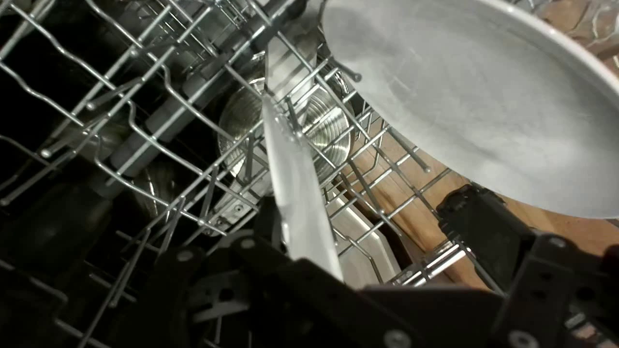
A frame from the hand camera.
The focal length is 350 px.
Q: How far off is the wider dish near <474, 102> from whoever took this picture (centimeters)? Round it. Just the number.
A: 20
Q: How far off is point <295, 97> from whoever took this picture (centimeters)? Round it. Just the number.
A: 32
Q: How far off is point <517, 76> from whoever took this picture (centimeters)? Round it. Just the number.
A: 16
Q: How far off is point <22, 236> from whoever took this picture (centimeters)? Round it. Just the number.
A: 24
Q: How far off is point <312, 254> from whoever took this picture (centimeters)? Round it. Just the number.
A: 17
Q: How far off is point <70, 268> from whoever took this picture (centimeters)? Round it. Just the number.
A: 25
